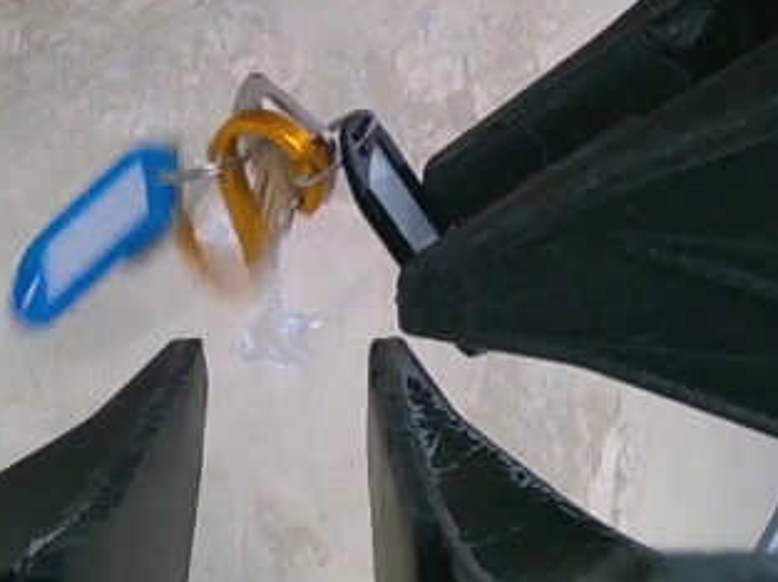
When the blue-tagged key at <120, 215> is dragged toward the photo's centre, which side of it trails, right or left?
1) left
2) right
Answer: 1) left
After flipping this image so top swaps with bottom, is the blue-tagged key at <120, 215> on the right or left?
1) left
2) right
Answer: 1) left
